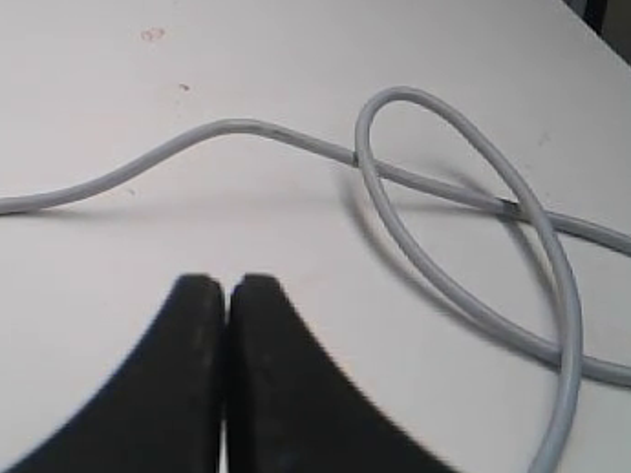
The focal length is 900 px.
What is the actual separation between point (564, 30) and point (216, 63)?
0.219 metres

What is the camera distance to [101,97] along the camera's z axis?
1.582 ft

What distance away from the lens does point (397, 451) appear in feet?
0.257

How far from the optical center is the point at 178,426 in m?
0.080

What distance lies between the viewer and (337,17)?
0.570 metres

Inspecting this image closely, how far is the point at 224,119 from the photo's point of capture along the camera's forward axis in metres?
0.474

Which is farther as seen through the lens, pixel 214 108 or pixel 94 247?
pixel 214 108

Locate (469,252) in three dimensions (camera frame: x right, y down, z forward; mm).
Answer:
(66, 6, 406)

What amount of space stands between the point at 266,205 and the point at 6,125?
0.150 m

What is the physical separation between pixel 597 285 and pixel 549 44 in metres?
0.212

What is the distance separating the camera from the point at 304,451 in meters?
0.077

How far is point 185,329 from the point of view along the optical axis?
10.0cm

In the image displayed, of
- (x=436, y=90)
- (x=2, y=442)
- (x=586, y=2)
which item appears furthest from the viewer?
(x=586, y=2)

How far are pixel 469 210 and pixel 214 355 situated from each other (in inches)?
13.57

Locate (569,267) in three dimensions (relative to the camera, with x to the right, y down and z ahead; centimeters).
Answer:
(10.4, 1.2, 39.4)

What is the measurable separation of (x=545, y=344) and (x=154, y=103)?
0.780 ft

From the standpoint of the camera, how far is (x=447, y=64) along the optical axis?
0.531m

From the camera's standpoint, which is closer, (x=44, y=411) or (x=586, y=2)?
(x=44, y=411)

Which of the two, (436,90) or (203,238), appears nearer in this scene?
(203,238)

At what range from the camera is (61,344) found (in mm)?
348

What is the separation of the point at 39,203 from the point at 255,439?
34.8 cm

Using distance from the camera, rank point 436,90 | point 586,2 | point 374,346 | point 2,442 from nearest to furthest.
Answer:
point 2,442, point 374,346, point 436,90, point 586,2

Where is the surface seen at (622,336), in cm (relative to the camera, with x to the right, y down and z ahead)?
(11.8, 3.8, 37.5)
